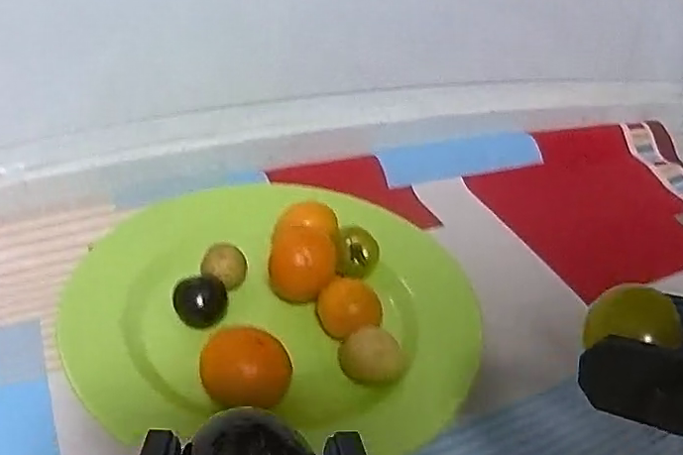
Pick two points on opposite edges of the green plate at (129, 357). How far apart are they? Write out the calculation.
Real size ≈ 21.8 cm
Edges: (60, 300), (480, 338)
Size in the image = √((480 - 60)² + (338 - 300)²) = 422 px
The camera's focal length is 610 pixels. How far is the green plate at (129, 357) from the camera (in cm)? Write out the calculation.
Distance = focal length · real size / size in the image = 610 · 21.8 / 422 = 31.5 cm
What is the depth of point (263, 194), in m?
0.385
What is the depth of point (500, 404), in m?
0.283
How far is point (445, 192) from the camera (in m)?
0.427
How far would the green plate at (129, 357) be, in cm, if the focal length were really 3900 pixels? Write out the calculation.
Distance = focal length · real size / size in the image = 3900 · 21.8 / 422 = 201.5 cm
